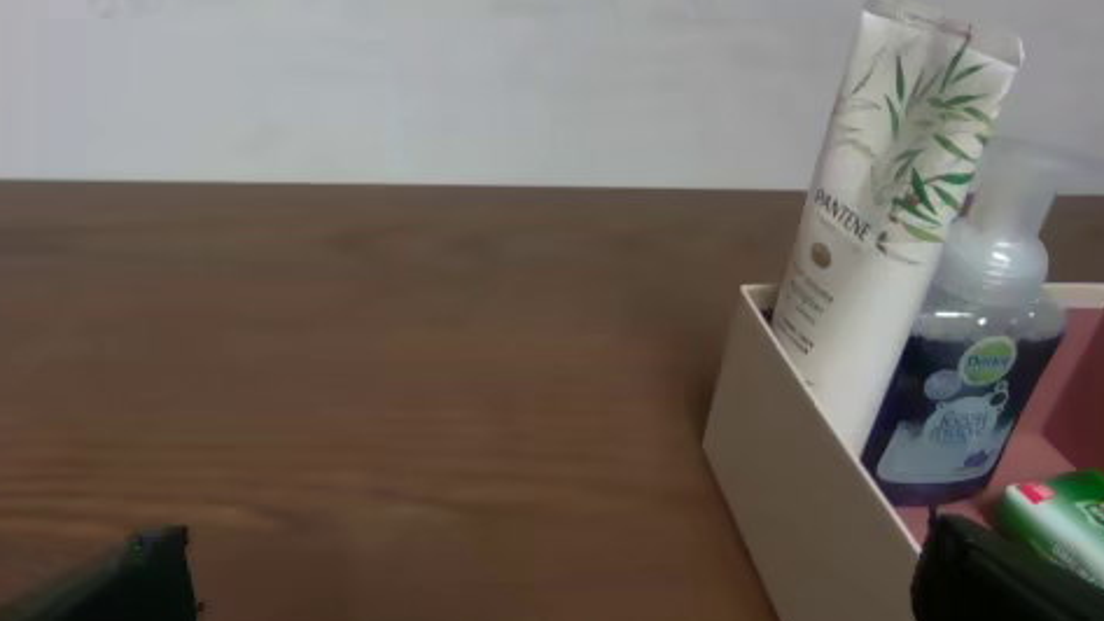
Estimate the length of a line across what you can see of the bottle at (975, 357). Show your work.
Real size ≈ 15.0 cm
Edges: (918, 502), (1048, 177)
Apparent size = √((1048 - 918)² + (502 - 177)²) = 350 px
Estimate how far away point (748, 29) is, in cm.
58.2
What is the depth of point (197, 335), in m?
0.419
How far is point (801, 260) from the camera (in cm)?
28.1
